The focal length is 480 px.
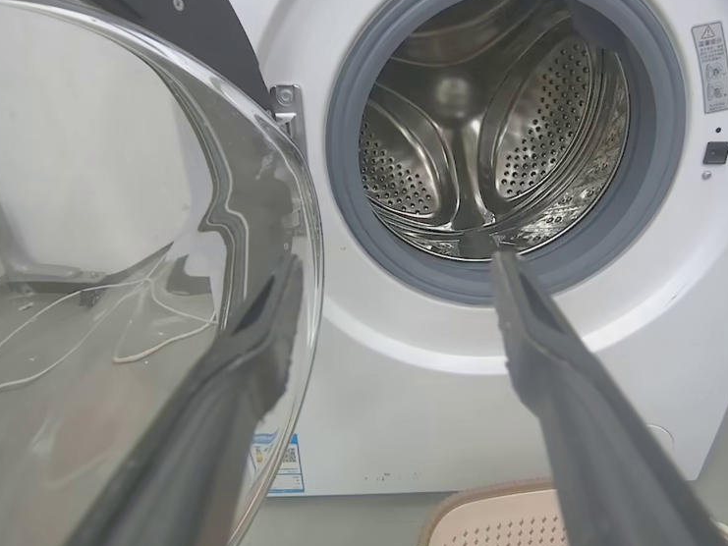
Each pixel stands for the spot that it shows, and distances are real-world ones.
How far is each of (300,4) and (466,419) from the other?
19.04 inches

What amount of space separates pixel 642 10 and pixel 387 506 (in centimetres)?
65.6

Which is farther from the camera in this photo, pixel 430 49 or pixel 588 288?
pixel 430 49

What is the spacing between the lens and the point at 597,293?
515mm

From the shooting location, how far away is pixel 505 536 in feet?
1.79

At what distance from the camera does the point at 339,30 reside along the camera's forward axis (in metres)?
0.41

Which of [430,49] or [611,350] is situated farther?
[430,49]

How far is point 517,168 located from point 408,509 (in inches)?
22.59

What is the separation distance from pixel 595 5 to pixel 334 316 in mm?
389

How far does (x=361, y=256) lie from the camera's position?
0.51m

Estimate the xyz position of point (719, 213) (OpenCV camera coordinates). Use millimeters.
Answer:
(364, -60, 459)

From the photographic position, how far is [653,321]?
0.51 m

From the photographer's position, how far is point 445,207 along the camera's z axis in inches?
34.72

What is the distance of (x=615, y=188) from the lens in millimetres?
489

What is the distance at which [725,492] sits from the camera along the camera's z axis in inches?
25.54

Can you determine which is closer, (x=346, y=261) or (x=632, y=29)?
(x=632, y=29)

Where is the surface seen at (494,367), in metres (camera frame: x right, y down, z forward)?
(0.150, 0.109, 0.555)

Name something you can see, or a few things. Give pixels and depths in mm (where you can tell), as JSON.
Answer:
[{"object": "steel drum", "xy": [489, 135], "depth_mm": 817}, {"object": "door", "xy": [8, 223]}]
